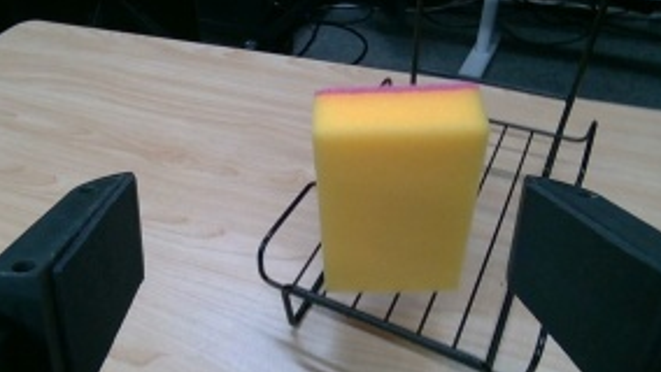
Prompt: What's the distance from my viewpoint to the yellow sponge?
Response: About 19.9 centimetres

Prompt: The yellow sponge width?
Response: About 6.6 centimetres

